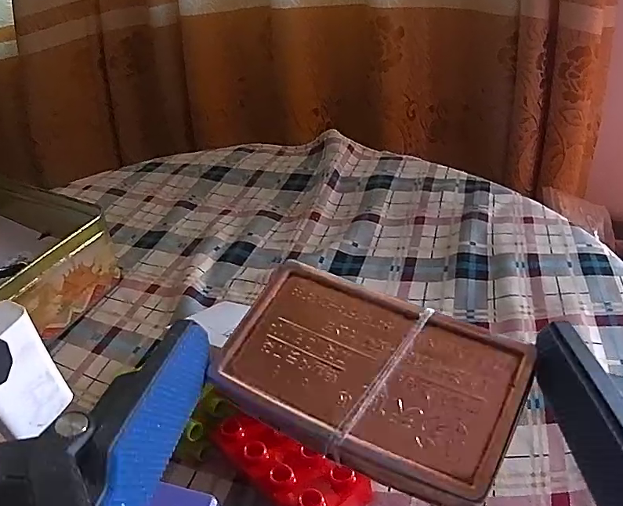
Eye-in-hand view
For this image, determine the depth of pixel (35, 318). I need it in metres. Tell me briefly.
The range from the camera to pixel (35, 318) is 0.253 meters.

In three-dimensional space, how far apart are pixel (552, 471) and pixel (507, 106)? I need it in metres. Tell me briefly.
Between pixel (552, 471) and pixel (507, 106), the distance is 0.540 meters.

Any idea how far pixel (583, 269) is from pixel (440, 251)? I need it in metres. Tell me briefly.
The 3D distance between pixel (583, 269) and pixel (440, 251) comes to 0.096 meters.

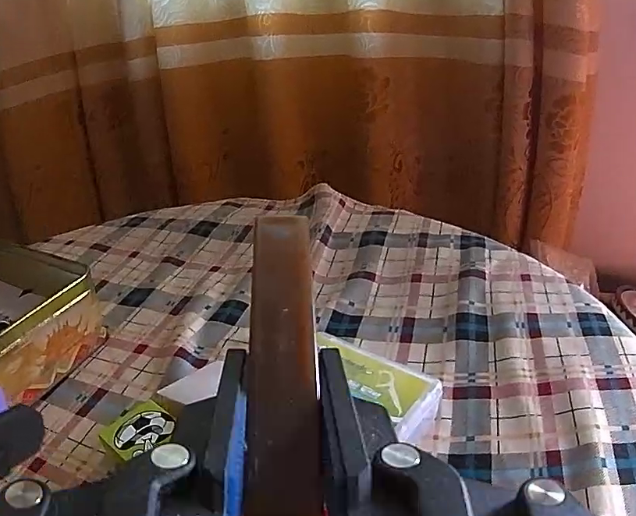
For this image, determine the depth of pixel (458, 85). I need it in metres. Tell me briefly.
The range from the camera to pixel (458, 85) is 0.603 meters.

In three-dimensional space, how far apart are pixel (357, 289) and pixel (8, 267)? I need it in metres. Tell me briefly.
Between pixel (357, 289) and pixel (8, 267), the distance is 0.281 meters.

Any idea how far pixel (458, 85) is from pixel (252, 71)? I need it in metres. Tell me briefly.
The 3D distance between pixel (458, 85) and pixel (252, 71) comes to 0.293 meters.

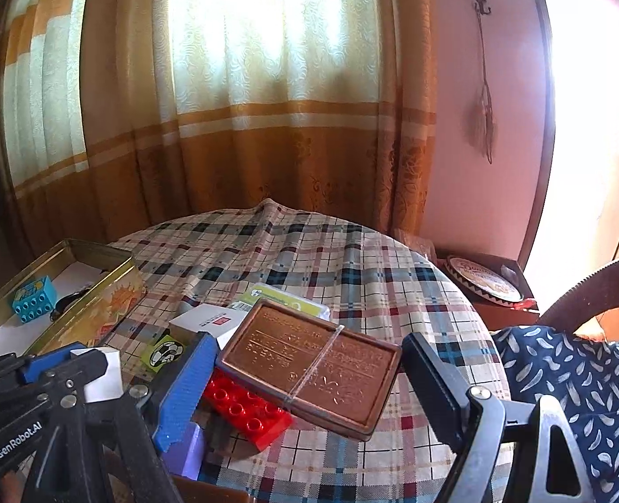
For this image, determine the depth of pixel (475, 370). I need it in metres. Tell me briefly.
The range from the camera to pixel (475, 370) is 0.162 meters.

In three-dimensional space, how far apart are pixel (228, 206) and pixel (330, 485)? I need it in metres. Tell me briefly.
Between pixel (228, 206) and pixel (330, 485), the distance is 0.702 meters.

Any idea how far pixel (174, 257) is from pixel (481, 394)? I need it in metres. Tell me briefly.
The 3D distance between pixel (174, 257) and pixel (481, 394) comes to 0.374 meters.

